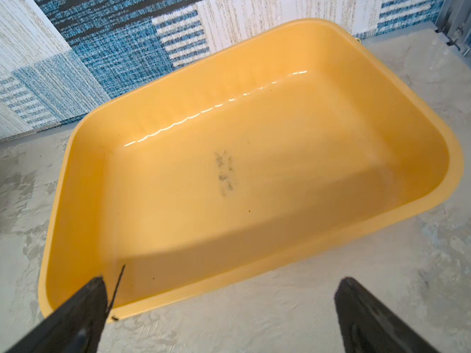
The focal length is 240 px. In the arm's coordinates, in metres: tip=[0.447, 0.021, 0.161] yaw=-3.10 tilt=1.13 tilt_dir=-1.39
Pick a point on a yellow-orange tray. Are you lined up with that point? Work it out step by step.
Yellow-orange tray: pixel (254, 206)
Going straight down, the gripper lands at: (272, 326)
Error right in the image ~ -0.007 m
Error up in the image ~ 0.105 m
Image right, in the arm's axes = (cos(yaw), sin(yaw)) = (cos(-3.10), sin(-3.10)) = (-0.999, -0.042)
Image up, in the arm's axes = (-sin(yaw), cos(yaw)) = (0.042, -0.999)
Move = error right * image right + error up * image up = -0.007 * (-0.999, -0.042) + 0.105 * (0.042, -0.999) = (0.011, -0.105) m
Target = tip + move = (0.447, 0.021) + (0.011, -0.105) = (0.458, -0.084) m
Length of the move = sqrt(0.011**2 + (-0.105)**2) = 0.106 m
Lined up (within 0.02 m)? 0.106 >= 0.02, so no
